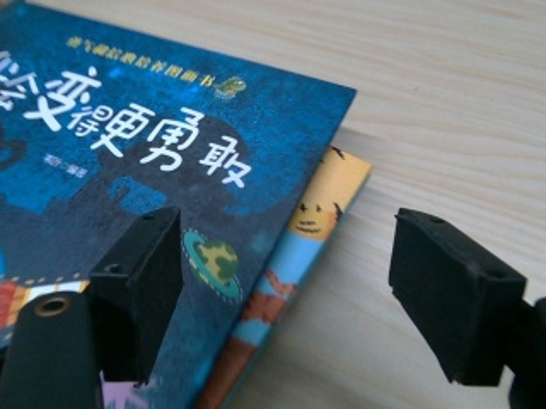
**What is the depth value of point 488,377? No need to be exact.**
7 cm

**Quick one: how much further out is point 24,256 than point 157,334? No need to be exact.**
3 cm

**How far apart, point to point, are point 24,256 and point 168,157? No need to be exact.**
6 cm

**How far is point 110,111 from me, looking through this camera? No need to be exact.**
16 cm

**Quick one: depth of point 198,28? No need to be exact.**
27 cm

**Point 168,157 and point 130,316: which of them is farther from the lens?**
point 168,157

